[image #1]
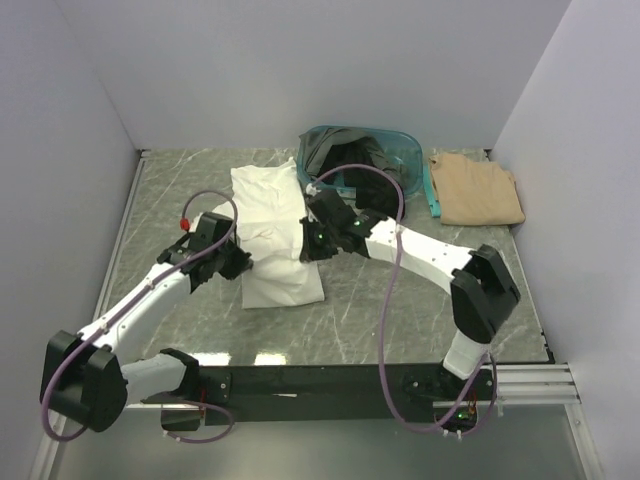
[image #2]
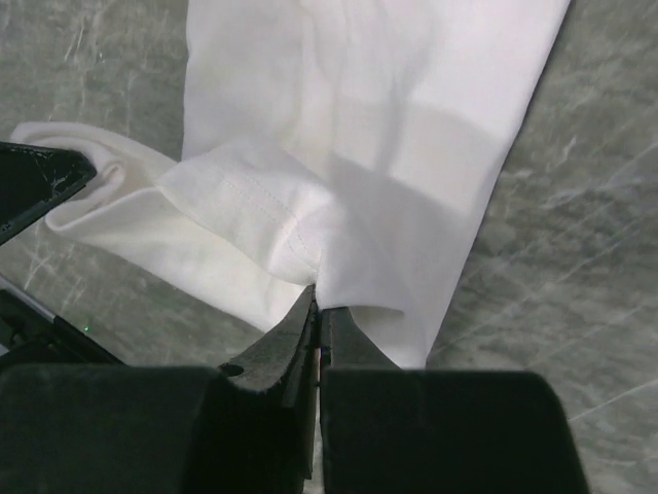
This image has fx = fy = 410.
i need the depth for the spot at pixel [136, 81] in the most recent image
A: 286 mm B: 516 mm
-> A
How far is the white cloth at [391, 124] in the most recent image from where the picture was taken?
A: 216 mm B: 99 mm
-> A
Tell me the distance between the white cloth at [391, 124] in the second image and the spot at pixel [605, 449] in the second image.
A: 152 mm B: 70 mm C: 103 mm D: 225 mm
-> D
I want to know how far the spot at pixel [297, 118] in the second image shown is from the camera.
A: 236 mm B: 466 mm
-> A
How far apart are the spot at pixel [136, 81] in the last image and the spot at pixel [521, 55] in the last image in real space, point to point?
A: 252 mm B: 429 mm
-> A
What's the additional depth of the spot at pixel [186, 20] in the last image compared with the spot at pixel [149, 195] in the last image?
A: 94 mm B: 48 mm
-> A
